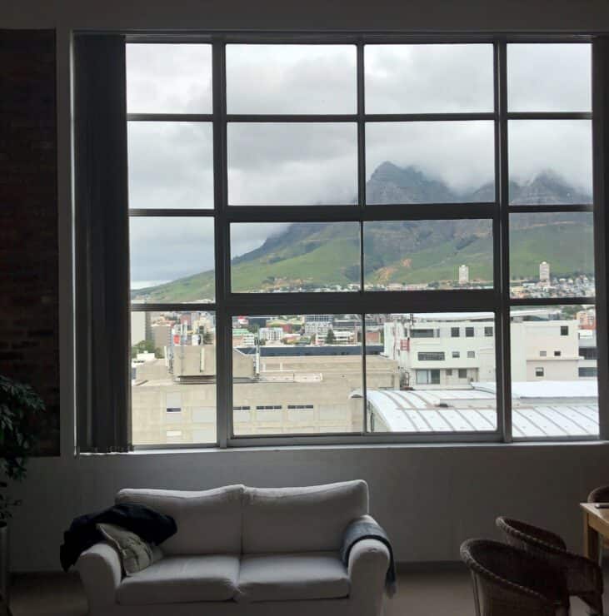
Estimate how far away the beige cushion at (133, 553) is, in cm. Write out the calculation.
Edge pixels: (100, 523), (130, 575)
Physical span ~ 34.6 cm
Apparent span = sqrt((130 - 100)**2 + (575 - 523)**2) = 60 px
Focal length ~ 720 px
Distance = focal length * physical span / apparent span = 720 * 34.6 / 60 = 415.2 cm
